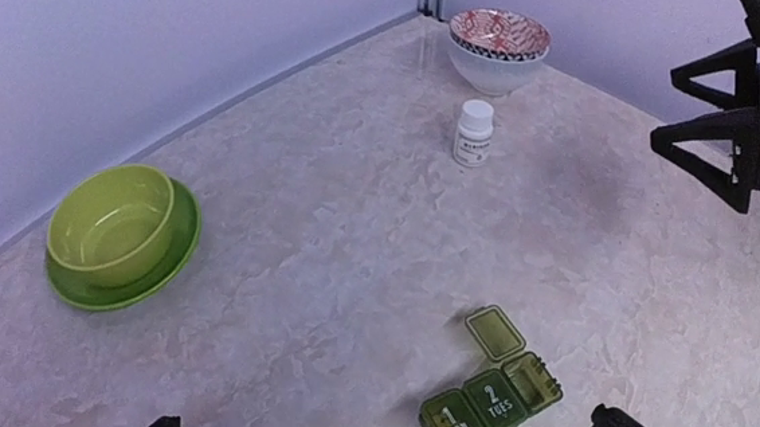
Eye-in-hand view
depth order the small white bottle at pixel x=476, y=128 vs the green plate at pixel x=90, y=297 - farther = the small white bottle
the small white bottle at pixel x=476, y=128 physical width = 3.2 centimeters
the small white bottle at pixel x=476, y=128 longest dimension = 6.4 centimeters
